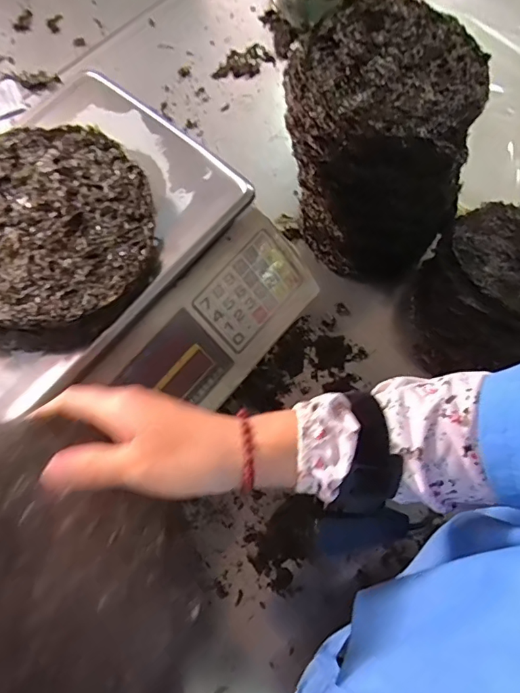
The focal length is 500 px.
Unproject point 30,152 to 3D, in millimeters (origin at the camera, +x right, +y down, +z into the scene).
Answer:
(-211, -179, 455)

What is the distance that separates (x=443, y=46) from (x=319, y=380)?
1.428 ft

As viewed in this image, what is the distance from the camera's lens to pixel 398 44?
0.53 metres

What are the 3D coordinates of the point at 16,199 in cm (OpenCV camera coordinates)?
(-21.6, -13.1, 43.9)

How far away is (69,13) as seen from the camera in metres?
0.94

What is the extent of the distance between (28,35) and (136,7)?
20.9cm

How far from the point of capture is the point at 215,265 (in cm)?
48.9

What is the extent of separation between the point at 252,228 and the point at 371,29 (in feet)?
0.84

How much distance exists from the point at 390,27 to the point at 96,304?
1.424 ft

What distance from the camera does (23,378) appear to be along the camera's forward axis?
0.41 meters

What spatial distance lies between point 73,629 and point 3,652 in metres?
0.04

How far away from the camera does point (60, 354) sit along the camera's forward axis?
1.381 ft

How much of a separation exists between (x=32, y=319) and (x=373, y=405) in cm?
27.1

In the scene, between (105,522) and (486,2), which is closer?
(105,522)

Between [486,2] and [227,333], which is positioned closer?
[227,333]

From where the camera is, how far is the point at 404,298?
75.3 centimetres

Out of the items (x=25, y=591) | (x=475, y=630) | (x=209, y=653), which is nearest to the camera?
(x=475, y=630)

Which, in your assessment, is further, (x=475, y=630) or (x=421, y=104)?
(x=421, y=104)

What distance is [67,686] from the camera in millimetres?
284

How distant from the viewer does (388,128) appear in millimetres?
485

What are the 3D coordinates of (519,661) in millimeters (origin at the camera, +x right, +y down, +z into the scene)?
(110, 134, 211)

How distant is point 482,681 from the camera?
22.0cm

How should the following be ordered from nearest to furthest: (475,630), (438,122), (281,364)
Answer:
(475,630) → (438,122) → (281,364)
